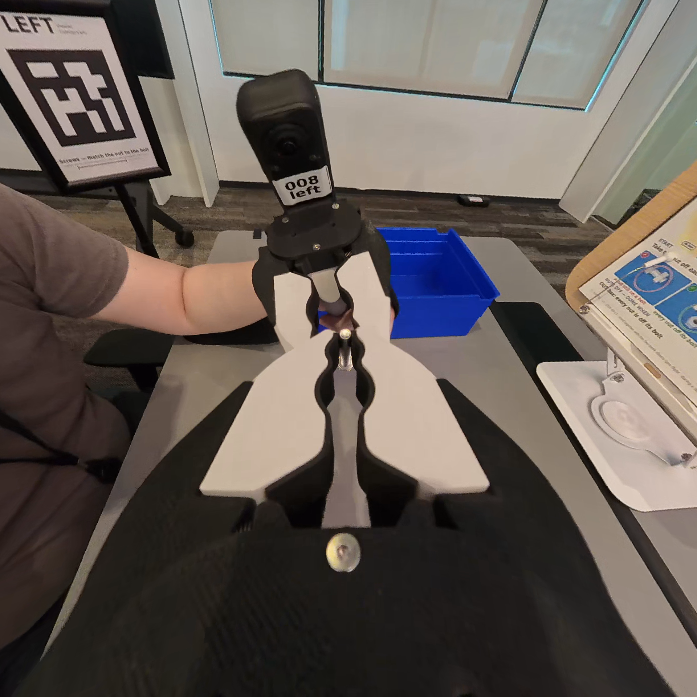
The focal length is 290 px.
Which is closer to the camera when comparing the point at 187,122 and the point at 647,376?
the point at 647,376

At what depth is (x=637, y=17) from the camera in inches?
81.48

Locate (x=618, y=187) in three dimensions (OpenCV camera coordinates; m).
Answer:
(2.505, -1.493, 2.717)

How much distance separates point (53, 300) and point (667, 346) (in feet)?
2.20

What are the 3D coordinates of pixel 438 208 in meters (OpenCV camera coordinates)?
(0.840, -1.306, 2.723)

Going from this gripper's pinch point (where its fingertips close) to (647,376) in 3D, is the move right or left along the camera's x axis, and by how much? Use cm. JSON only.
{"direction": "right", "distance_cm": 31.4}

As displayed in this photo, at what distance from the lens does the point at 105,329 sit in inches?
55.88

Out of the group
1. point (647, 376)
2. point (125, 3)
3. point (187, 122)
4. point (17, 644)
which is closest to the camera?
point (647, 376)

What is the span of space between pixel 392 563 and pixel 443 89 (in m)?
3.16

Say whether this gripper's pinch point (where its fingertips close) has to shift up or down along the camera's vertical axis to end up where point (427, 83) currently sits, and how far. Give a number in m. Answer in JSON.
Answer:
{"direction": "up", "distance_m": 2.058}

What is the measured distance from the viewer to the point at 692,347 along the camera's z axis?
0.29 meters

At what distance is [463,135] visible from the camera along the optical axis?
250.5 centimetres

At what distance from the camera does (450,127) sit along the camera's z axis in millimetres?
2458

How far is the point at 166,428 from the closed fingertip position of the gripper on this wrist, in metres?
0.34

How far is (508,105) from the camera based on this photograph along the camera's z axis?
237.8 cm

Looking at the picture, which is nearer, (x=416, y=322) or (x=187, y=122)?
(x=416, y=322)

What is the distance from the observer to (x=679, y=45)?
2.01 metres

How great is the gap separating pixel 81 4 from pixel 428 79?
8.225 feet

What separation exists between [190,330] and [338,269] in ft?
1.10

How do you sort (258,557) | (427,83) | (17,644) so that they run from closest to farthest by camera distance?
(258,557), (17,644), (427,83)

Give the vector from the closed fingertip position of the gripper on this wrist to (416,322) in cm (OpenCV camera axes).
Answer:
(11.2, -3.6, 33.2)

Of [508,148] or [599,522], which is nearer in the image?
[599,522]

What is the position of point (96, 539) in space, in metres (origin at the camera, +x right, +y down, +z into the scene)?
(-0.252, 0.191, 0.293)

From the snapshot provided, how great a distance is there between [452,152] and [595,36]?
114.9 cm

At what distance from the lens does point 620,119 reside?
94.65 inches

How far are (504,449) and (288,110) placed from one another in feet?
0.60

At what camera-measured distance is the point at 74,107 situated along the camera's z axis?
61.3 cm
